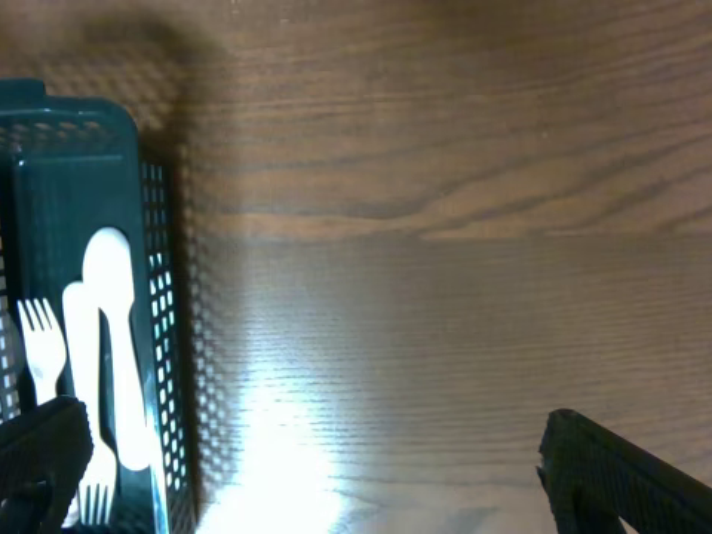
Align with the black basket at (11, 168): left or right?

left

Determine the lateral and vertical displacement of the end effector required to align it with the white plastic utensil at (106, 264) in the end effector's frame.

12.9 cm left; 5.3 cm down

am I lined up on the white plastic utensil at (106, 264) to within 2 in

no

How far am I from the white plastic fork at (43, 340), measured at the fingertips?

approx. 27.3 cm

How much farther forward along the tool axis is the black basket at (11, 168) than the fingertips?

approx. 22.1 cm

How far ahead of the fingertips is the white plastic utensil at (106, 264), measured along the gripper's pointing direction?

approx. 19.9 cm

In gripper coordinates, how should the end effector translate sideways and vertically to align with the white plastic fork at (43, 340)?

17.3 cm left; 10.0 cm down

